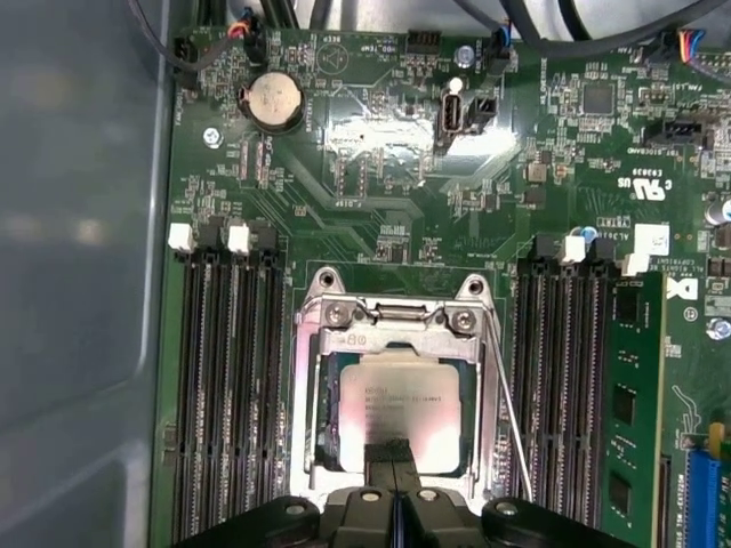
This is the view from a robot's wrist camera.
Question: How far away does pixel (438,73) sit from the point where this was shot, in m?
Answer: 0.17 m.

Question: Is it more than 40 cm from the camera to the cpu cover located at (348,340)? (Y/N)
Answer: N.

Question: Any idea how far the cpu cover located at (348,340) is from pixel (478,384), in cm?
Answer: 5 cm.

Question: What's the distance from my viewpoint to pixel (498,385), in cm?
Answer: 17 cm.

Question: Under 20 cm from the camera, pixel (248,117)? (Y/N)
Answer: Y.

